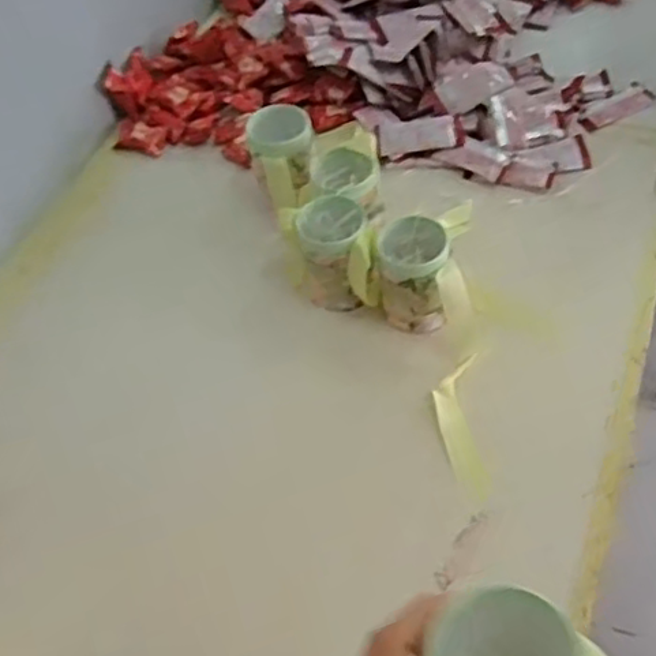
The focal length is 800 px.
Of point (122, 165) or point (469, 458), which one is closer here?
point (469, 458)

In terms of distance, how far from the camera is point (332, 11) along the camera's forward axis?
3.431ft

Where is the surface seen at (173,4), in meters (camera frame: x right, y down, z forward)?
(-0.201, -0.431, 1.125)

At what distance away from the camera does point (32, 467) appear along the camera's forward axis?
31.09 inches

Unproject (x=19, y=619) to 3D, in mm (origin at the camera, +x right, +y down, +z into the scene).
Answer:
(-250, 241, 689)

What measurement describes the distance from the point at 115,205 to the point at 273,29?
1.131ft

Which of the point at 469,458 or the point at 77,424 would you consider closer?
the point at 469,458

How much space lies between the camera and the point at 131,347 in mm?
862

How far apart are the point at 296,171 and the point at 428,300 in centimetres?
21.9

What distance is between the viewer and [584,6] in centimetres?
110.0

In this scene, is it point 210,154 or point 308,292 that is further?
point 210,154

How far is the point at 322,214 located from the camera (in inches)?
31.03

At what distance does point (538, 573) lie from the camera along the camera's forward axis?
0.624 metres

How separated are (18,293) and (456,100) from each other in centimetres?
53.5

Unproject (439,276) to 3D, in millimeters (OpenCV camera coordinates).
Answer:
(104, -47, 734)

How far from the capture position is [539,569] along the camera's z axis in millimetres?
627

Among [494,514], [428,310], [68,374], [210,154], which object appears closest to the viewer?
[494,514]

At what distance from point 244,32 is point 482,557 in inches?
31.13

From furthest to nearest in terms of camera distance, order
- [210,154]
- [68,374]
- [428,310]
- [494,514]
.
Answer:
[210,154] → [68,374] → [428,310] → [494,514]

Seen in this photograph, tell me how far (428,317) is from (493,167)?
23.3 cm

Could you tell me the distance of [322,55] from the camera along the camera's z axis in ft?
3.169

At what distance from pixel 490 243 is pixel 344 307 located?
182 mm

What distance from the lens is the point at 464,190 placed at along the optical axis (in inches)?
35.50
